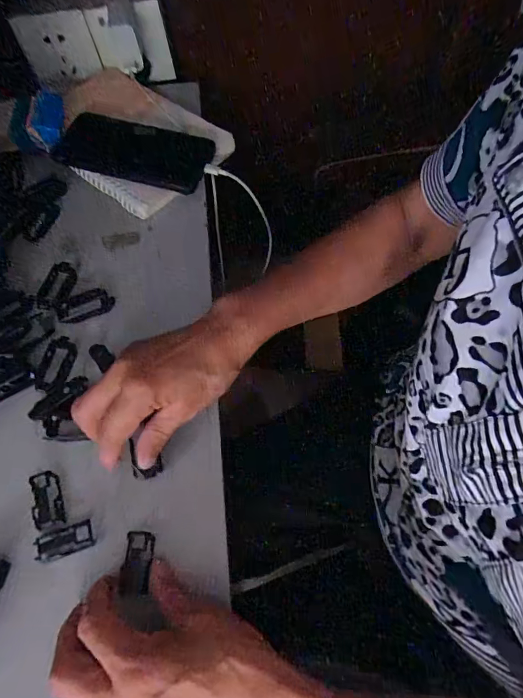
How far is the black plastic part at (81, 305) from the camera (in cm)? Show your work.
Edge pixels: (57, 316), (113, 296)
Actual span across the view: about 5.5 cm
Span in the image = sqrt((113 - 57)^2 + (316 - 296)^2) = 59 px
Focal length: about 430 px
Depth = focal length * actual span / span in the image = 430 * 5.5 / 59 = 40.1 cm
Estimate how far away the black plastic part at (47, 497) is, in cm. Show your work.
Edge pixels: (41, 471), (51, 529)
Actual span across the view: about 4.4 cm
Span in the image = sqrt((51 - 41)^2 + (529 - 471)^2) = 59 px
Depth = focal length * actual span / span in the image = 430 * 4.4 / 59 = 32.1 cm
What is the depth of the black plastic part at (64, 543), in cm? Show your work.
Edge pixels: (36, 550), (93, 532)
Actual span across the view: about 4.3 cm
Span in the image = sqrt((93 - 36)^2 + (550 - 532)^2) = 60 px
Depth = focal length * actual span / span in the image = 430 * 4.3 / 60 = 30.8 cm
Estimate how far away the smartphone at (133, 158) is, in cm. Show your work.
Edge pixels: (61, 135), (203, 169)
Actual span across the view: about 15.7 cm
Span in the image = sqrt((203 - 61)^2 + (169 - 135)^2) = 146 px
Depth = focal length * actual span / span in the image = 430 * 15.7 / 146 = 46.2 cm
